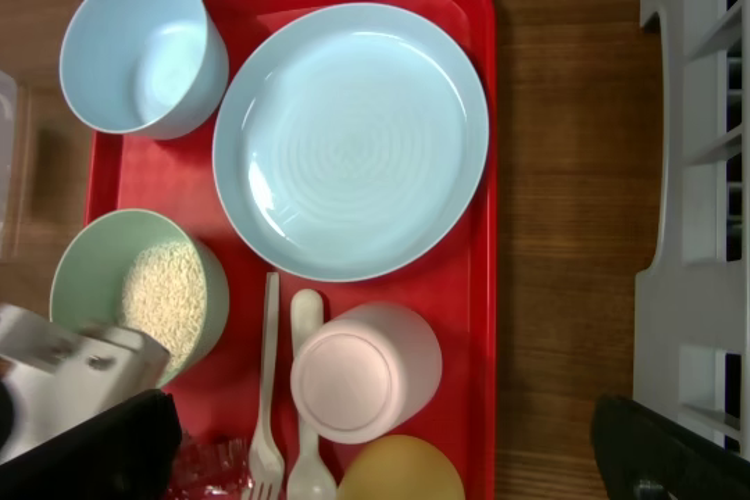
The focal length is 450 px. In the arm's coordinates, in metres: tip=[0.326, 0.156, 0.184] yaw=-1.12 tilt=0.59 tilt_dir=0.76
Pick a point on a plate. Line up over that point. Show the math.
Plate: pixel (350, 143)
Going straight down, the gripper lands at: (446, 344)
Gap right in the picture ≈ -0.064 m
Gap up in the picture ≈ 0.133 m
Picture right, in the arm's axes = (cos(yaw), sin(yaw)) = (cos(-1.12), sin(-1.12)) = (0.436, -0.900)
Picture up, in the arm's axes = (-sin(yaw), cos(yaw)) = (0.900, 0.436)
Move = gap right × picture right + gap up × picture up = -0.064 × (0.436, -0.900) + 0.133 × (0.900, 0.436) = (0.092, 0.116) m
New position = tip + move = (0.326, 0.156) + (0.092, 0.116) = (0.418, 0.272) m
Length of the move = √(0.092² + 0.116²) = 0.148 m
Lined up already (within 0.02 m)? 0.148 ≥ 0.02, so no
